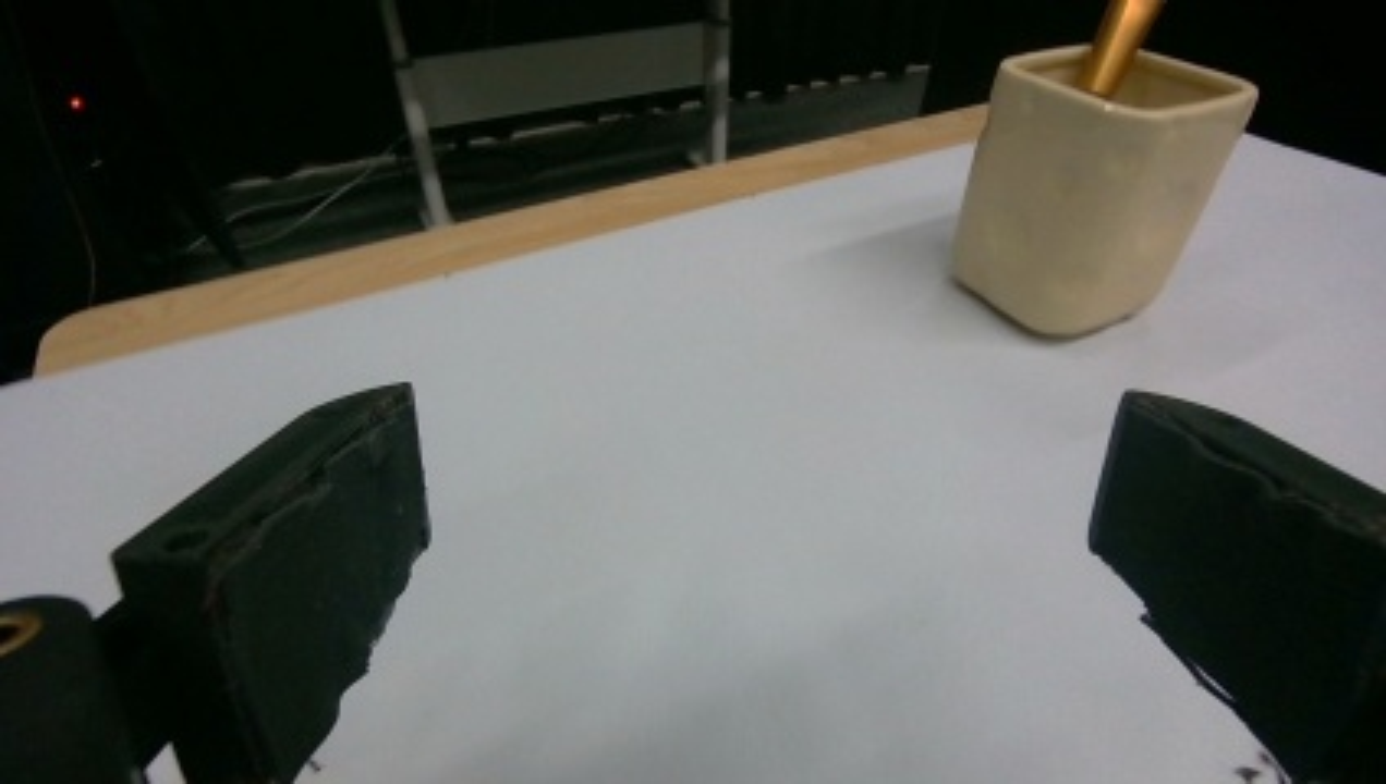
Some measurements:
1. dist the cream square cup at (1093, 171) to the gold ferrule at (1113, 57) (centimetres)?
8.1 cm
2. What distance is the cream square cup from the camera at (centimetres)?
28.8 cm
3. Could a parallel gripper set to 20 cm close around the cream square cup?
yes
